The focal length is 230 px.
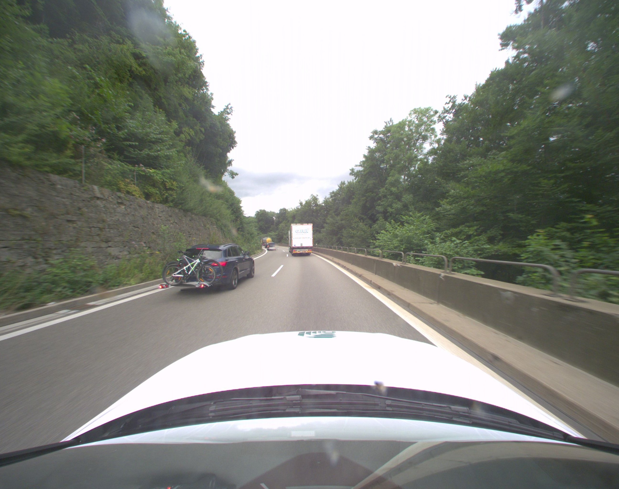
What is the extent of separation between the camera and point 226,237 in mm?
22910

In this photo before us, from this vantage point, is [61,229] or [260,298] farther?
[61,229]

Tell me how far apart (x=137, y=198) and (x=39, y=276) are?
6099 mm

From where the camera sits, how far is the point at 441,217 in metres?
25.3

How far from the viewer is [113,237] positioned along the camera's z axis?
9062 millimetres

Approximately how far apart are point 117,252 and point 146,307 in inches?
198

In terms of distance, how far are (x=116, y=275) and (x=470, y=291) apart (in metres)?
10.8

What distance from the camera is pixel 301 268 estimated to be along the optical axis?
1422cm

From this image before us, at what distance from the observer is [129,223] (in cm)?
1022

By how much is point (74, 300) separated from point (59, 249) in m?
2.11

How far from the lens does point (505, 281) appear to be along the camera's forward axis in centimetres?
408

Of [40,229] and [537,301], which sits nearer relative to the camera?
[537,301]

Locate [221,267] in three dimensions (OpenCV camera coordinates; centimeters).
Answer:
(-280, 73, 698)

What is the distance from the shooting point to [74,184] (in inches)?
318

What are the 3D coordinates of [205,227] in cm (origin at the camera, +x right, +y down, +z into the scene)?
(-854, -124, 1833)

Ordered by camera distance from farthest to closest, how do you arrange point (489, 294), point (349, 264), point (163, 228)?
point (349, 264) → point (163, 228) → point (489, 294)

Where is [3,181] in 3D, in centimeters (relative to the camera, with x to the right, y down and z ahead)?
(-819, -160, 612)

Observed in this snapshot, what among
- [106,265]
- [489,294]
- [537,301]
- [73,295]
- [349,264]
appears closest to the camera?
[537,301]

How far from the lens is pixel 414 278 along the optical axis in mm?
6680

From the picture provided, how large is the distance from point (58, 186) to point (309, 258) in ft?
58.4

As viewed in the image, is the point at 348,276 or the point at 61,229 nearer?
the point at 61,229

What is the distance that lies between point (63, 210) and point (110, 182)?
357 cm

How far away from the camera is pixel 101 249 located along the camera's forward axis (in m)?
8.40
